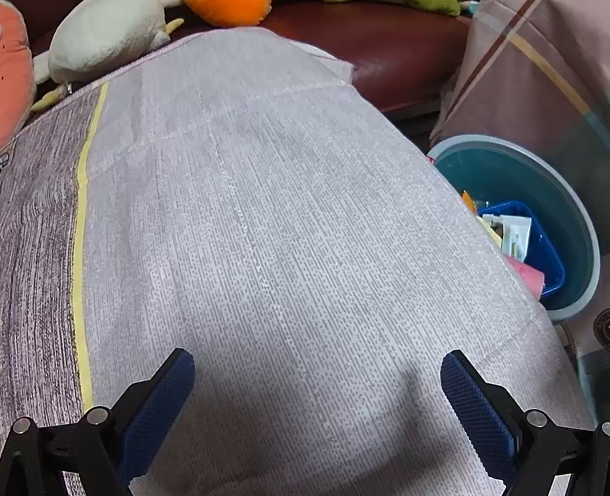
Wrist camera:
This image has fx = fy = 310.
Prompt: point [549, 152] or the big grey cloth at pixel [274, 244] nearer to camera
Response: the big grey cloth at pixel [274, 244]

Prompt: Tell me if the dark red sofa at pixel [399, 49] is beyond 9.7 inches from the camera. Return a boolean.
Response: true

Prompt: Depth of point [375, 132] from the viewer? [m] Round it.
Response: 0.22 metres

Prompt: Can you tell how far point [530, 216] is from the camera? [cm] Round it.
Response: 32 centimetres

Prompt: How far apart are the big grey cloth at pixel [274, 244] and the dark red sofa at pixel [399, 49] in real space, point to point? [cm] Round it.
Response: 52 centimetres

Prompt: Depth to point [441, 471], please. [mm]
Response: 103 millimetres

